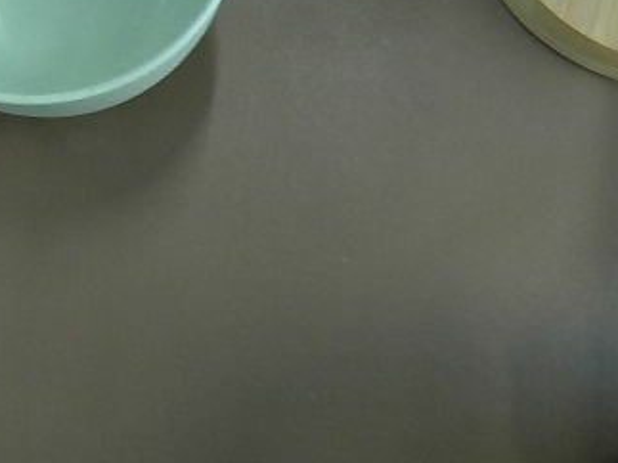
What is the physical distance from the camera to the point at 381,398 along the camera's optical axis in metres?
0.315

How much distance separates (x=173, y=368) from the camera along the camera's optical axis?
31.1cm

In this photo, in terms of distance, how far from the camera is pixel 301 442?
12.16 inches

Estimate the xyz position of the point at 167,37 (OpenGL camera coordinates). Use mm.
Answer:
(-51, 70, -321)

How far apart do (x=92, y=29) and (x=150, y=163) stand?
0.182 feet

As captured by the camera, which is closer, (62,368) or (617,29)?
(62,368)

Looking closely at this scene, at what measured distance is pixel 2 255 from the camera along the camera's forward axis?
314 millimetres

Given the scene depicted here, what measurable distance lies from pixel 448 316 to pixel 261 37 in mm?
127

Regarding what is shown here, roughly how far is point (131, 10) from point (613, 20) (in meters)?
0.180

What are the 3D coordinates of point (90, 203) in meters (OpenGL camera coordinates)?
(-0.081, 0.010, -0.322)

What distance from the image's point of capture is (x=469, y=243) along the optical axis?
1.089ft

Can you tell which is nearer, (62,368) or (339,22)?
(62,368)

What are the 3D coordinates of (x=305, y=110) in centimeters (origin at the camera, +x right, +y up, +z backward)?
(-0.2, 4.6, -33.9)

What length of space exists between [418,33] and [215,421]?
16.7cm

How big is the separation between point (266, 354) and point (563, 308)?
109mm

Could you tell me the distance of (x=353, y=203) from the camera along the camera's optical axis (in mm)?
332

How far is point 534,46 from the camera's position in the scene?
1.160ft

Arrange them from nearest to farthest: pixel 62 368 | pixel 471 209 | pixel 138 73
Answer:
pixel 138 73 < pixel 62 368 < pixel 471 209

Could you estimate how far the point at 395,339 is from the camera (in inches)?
12.63

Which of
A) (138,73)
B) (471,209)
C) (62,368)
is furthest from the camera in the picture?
(471,209)

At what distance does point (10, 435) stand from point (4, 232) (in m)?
0.074

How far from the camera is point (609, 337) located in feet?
1.077

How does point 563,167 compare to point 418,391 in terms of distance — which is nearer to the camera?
point 418,391
